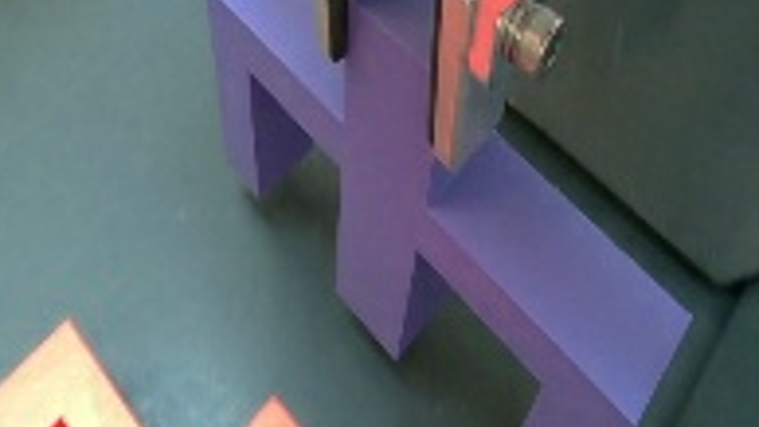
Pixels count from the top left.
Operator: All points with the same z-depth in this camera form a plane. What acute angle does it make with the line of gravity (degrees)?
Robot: 56
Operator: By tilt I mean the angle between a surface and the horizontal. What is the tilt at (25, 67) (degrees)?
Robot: 0
